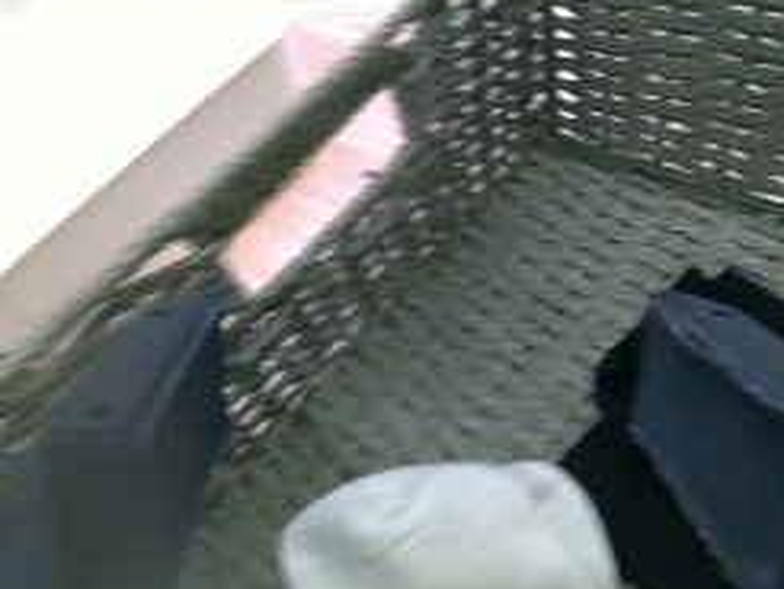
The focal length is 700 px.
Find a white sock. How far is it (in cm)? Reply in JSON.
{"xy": [446, 568], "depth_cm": 19.1}
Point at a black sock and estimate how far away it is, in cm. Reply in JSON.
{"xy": [638, 526], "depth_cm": 21.1}
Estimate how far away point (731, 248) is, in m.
0.264
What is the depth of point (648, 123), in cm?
28.2
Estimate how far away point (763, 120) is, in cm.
24.7
